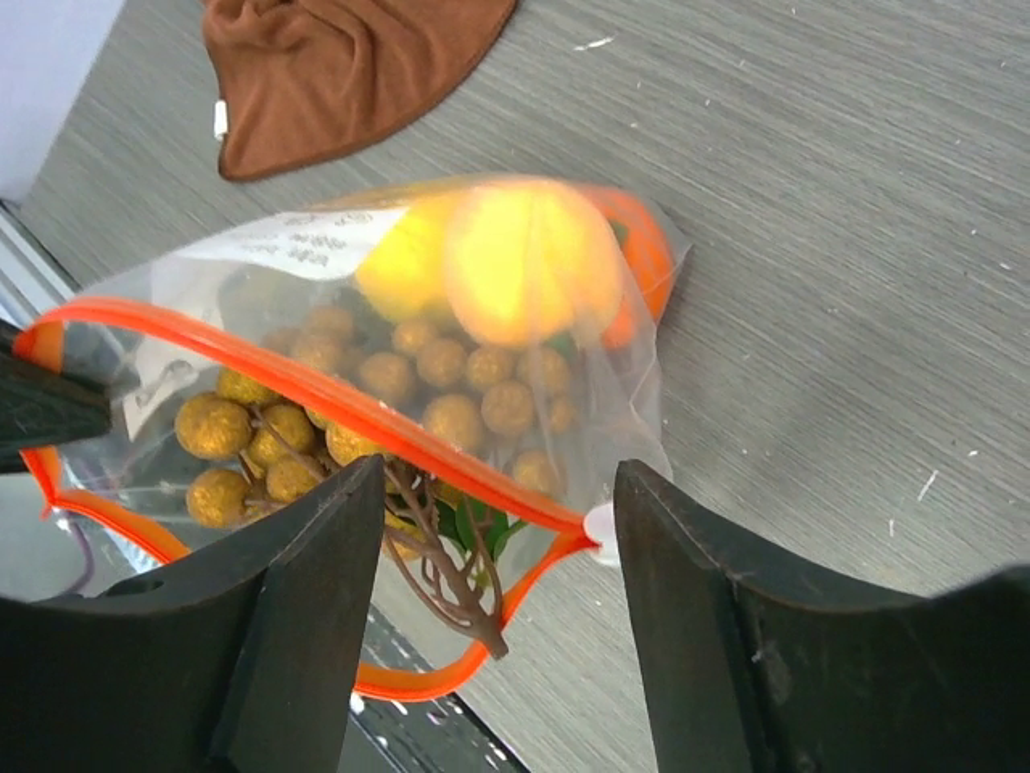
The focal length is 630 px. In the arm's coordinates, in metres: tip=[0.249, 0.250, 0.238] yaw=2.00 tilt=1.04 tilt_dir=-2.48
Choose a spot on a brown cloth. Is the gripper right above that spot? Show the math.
Brown cloth: at (319, 76)
Going straight down, the gripper lands at: (649, 470)
Gap right in the image: about -0.229 m
Gap up in the image: about 0.286 m
Image right, in the arm's axes = (cos(yaw), sin(yaw)) = (cos(2.00), sin(2.00)) = (-0.416, 0.909)
Image up, in the arm's axes = (-sin(yaw), cos(yaw)) = (-0.909, -0.416)
Move = gap right * image right + gap up * image up = -0.229 * (-0.416, 0.909) + 0.286 * (-0.909, -0.416) = (-0.165, -0.327) m
New position = tip + move = (0.249, 0.250) + (-0.165, -0.327) = (0.084, -0.077) m
Length of the move = sqrt((-0.165)^2 + (-0.327)^2) = 0.366 m
Lined up (within 0.02 m)? 0.366 >= 0.02, so no
